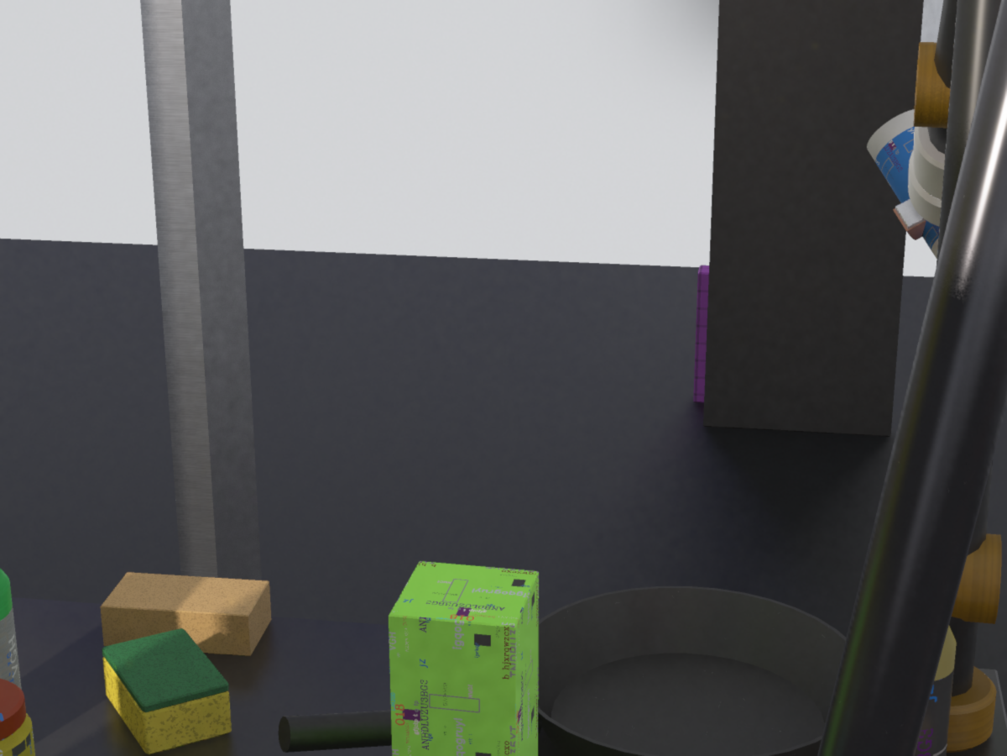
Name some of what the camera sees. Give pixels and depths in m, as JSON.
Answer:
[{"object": "pan", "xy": [657, 679], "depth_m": 1.263}]

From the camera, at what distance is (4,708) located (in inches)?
39.54

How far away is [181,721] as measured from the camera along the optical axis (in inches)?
46.47

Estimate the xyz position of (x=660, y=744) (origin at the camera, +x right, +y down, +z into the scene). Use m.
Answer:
(0.104, 0.244, 1.181)

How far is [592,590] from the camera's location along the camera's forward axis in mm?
3466

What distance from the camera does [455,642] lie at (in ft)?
3.072

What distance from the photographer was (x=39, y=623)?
1.354 metres

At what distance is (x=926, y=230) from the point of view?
1460 millimetres

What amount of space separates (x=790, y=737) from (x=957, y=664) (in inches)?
4.73

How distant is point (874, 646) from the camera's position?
0.844 meters

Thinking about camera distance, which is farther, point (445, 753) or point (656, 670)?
point (656, 670)

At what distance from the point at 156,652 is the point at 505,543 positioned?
2456 millimetres

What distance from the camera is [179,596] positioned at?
52.03 inches

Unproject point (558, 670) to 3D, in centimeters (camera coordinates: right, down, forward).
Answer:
(3.9, 20.7, 125.3)

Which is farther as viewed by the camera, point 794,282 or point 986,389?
point 794,282

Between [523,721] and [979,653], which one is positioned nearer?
[523,721]

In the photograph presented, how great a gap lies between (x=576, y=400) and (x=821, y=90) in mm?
1006

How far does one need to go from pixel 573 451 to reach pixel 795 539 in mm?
661
